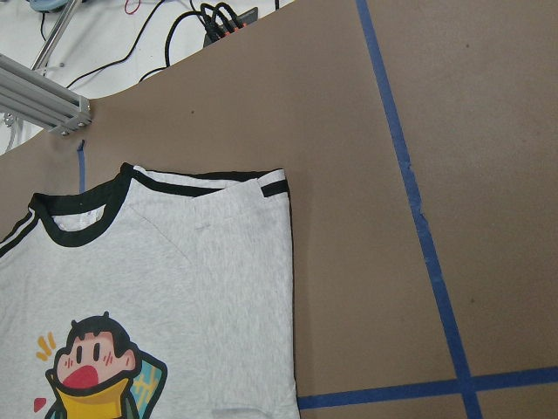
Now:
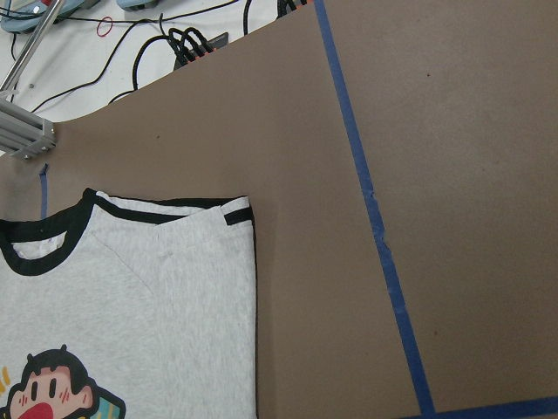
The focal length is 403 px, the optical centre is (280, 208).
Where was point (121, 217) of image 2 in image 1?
[158, 190]
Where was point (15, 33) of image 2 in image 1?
[44, 12]
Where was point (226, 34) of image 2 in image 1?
[255, 9]
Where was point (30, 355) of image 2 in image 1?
[74, 321]
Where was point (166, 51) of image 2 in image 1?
[195, 27]
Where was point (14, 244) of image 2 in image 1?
[55, 217]
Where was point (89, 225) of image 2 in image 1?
[127, 198]
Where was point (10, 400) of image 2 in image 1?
[57, 362]
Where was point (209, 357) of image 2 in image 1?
[247, 323]
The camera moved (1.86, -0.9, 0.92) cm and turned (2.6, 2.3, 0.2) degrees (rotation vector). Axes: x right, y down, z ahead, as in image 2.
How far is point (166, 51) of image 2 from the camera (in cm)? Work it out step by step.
Same point in image 1: (195, 27)
Lens distortion: small
Without the rotation = (195, 27) rotated by (-2.6, -2.3, -0.2) degrees = (179, 47)
Disparity in x = 179 − 166 = 13 px
Pixels from centre = 179 − 280 = -101 px
Depth = (focal length × move right − pixels from centre × move ahead) ÷ disparity = (403 × 1.86 − (-101) × 0.92) ÷ 13 = (749.58 − (-92.92)) ÷ 13 = 842.5 ÷ 13 = 64.8 cm
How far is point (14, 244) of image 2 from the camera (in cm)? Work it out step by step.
Same point in image 1: (55, 217)
Lens distortion: small
Without the rotation = (55, 217) rotated by (-2.6, -2.3, -0.2) degrees = (33, 237)
Disparity in x = 33 − 14 = 19 px
Pixels from centre = 33 − 280 = -247 px
Depth = (focal length × move right − pixels from centre × move ahead) ÷ disparity = (403 × 1.86 − (-247) × 0.92) ÷ 19 = (749.58 − (-227.24)) ÷ 19 = 976.82 ÷ 19 = 51.4 cm
